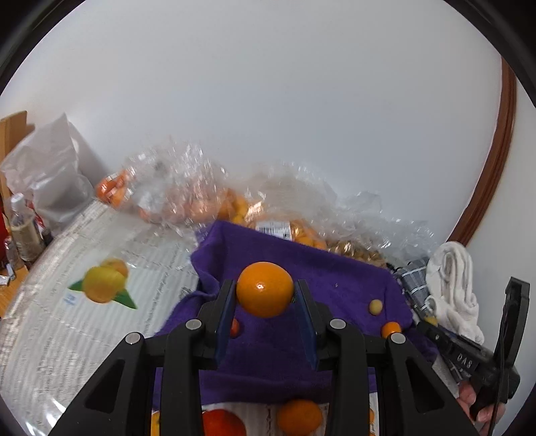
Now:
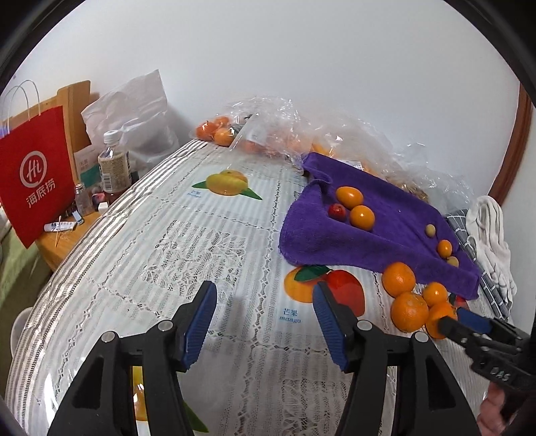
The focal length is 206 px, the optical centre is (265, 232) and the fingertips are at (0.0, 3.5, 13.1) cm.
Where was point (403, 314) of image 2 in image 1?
out of view
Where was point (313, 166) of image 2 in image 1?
[204, 257]
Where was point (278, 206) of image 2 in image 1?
[153, 319]
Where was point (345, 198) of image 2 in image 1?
[250, 295]
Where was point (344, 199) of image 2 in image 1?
[248, 296]
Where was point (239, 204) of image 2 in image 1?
[109, 317]
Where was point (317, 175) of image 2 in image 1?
[201, 276]
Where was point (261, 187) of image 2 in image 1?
[142, 285]
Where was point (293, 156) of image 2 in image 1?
[194, 228]
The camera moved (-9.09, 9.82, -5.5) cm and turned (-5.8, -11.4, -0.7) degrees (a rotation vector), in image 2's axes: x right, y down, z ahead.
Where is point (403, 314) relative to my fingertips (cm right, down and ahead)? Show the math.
Match in image 1: out of view, so can't triangulate
Depth by eye ≈ 14.5 cm
Right of the camera ≈ 12.5 cm
Down from the camera ≈ 7.4 cm
Offset = (right, down, depth) - fingertips = (12.5, 7.4, 14.5) - (0.0, 3.5, 13.1) = (12.5, 3.9, 1.4) cm
If I closed now, would that point be between the fingertips? no
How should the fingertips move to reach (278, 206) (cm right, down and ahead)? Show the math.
Match in image 1: (153, 319)
Lens distortion: too large to triangulate
Depth by eye ≈ 25.0 cm
Right of the camera = (x - centre x) × depth / focal length = (278 - 265) × 25.0 / 206 = 1.6 cm
Down from the camera = (y - centre y) × depth / focal length = (206 - 232) × 25.0 / 206 = -3.2 cm
Offset = (right, down, depth) - fingertips = (1.6, -3.2, 25.0) - (0.0, 3.5, 13.1) = (1.6, -6.7, 11.9) cm
If I closed now, would that point be between the fingertips? no
